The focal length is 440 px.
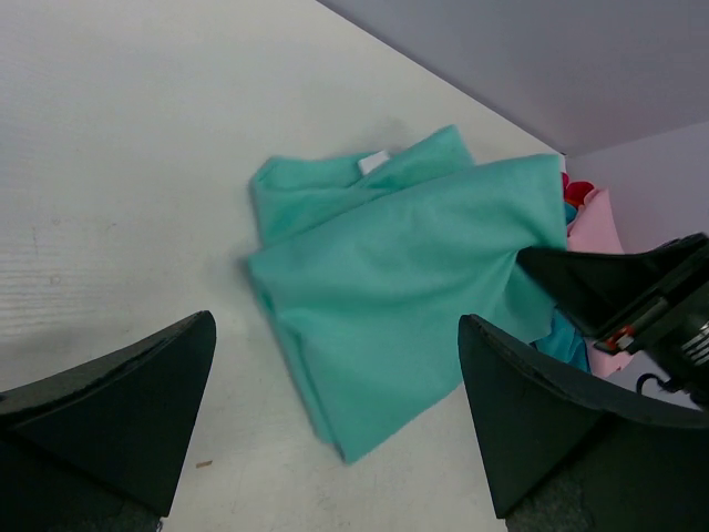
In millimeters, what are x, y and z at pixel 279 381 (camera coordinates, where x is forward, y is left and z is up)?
(303, 50, -77)

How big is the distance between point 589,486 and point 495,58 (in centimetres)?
50.6

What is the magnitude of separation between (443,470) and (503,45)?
440 mm

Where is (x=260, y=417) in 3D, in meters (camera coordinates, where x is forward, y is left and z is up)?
(0.289, 0.061, -0.097)

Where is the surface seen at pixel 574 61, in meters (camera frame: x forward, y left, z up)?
(0.490, -0.253, 0.238)

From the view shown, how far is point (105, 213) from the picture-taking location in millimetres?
234

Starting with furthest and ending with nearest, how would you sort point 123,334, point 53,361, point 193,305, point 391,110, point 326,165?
point 391,110, point 326,165, point 193,305, point 123,334, point 53,361

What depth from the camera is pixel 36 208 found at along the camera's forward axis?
212 millimetres

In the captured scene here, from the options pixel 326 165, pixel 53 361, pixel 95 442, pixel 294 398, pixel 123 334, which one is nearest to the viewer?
pixel 95 442

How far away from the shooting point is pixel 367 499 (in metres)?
0.350

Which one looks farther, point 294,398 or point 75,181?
point 294,398

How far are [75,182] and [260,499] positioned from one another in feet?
0.723

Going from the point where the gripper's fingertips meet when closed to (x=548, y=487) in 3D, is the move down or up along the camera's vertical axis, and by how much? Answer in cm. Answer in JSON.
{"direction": "down", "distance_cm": 2.4}

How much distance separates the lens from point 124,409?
0.091 metres

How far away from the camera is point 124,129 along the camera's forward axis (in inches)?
9.67

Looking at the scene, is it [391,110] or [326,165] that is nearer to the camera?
[326,165]

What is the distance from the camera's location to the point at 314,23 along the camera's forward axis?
1.193 feet

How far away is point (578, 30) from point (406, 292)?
0.343 metres

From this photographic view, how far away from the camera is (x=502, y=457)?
10.6cm

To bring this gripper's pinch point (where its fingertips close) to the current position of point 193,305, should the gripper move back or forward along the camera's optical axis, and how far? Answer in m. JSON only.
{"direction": "forward", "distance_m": 0.115}

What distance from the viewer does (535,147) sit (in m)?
0.697

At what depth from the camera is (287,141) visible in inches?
13.00

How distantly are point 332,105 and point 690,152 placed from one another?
661 millimetres

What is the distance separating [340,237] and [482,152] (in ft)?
1.158

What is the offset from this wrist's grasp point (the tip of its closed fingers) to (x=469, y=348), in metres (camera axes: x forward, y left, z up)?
(-0.012, -0.042, -0.007)

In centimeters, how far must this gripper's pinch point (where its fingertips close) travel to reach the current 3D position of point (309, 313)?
14.7
